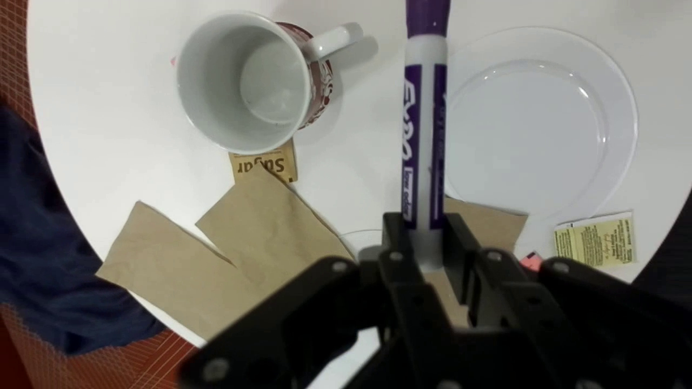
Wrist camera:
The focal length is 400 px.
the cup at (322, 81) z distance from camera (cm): 31.3
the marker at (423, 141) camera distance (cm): 15.7
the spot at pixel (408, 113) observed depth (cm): 16.0
